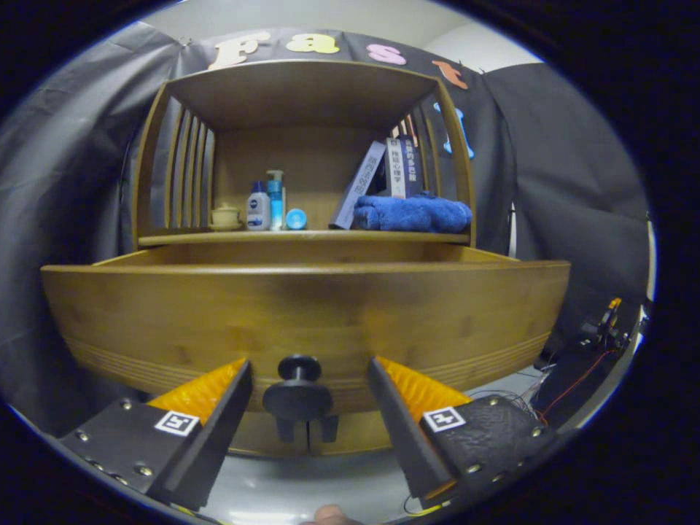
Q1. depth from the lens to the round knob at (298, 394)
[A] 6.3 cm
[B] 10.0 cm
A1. [B]

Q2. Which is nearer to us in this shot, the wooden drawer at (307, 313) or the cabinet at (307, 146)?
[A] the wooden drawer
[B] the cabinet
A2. [A]

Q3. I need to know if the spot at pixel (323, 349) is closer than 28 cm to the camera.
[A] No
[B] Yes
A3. [B]

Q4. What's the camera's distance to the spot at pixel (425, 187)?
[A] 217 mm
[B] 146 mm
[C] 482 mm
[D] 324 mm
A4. [C]

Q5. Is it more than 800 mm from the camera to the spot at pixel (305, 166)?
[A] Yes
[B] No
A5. [B]

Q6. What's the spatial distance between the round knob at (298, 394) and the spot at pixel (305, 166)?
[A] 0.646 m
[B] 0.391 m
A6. [A]

